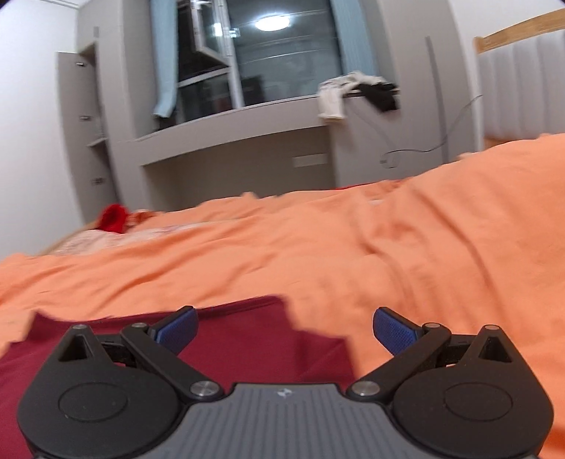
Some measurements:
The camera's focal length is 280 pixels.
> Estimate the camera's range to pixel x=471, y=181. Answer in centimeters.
About 33.4 cm from the camera.
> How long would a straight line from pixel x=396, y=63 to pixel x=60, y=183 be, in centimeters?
244.6 cm
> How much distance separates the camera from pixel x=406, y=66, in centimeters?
Roughly 138.0 cm.
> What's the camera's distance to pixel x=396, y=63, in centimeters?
138.3 cm.
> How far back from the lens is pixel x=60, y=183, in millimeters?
About 1540 mm from the camera.
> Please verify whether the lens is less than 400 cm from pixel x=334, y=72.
yes
